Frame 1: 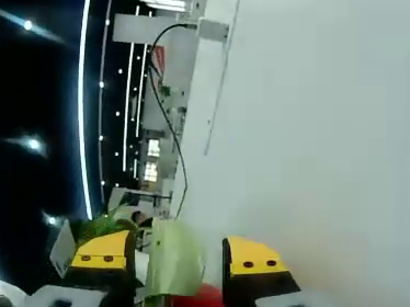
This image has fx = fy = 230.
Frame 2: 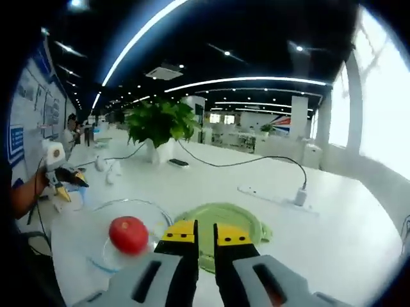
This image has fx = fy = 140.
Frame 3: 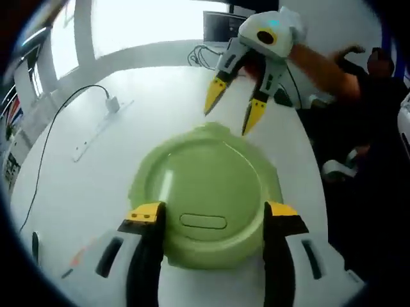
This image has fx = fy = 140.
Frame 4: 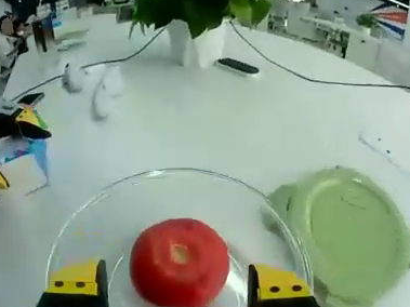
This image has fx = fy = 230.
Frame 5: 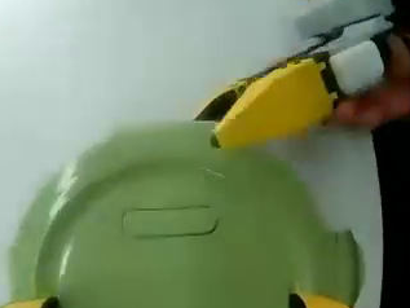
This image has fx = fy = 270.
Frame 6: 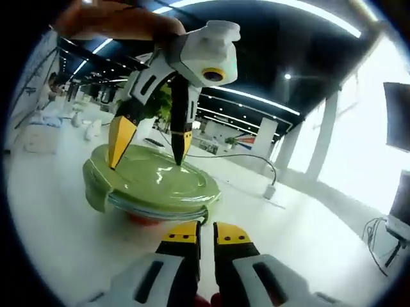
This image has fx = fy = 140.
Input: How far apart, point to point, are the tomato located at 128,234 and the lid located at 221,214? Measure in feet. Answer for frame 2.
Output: About 0.7 feet.
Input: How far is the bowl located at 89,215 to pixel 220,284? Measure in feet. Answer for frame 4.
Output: About 0.5 feet.
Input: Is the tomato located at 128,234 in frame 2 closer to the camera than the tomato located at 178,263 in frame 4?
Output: No.
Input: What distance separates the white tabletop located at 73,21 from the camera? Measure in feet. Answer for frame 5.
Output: About 0.8 feet.
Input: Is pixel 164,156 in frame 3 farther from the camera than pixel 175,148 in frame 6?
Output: No.
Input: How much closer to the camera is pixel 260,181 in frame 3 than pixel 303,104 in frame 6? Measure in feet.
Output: 10.4 feet.
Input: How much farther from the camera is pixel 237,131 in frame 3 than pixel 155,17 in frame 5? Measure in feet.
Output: 0.2 feet.
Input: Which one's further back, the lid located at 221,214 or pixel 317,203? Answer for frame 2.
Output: Pixel 317,203.
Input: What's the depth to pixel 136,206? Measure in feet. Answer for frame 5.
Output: About 0.4 feet.
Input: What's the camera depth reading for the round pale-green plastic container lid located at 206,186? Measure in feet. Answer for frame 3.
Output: About 0.5 feet.
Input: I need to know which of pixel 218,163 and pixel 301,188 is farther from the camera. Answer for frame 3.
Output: Pixel 301,188.
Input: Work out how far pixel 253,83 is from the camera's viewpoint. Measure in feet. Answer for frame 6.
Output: About 11.5 feet.
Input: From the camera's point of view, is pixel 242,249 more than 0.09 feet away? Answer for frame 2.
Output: Yes.
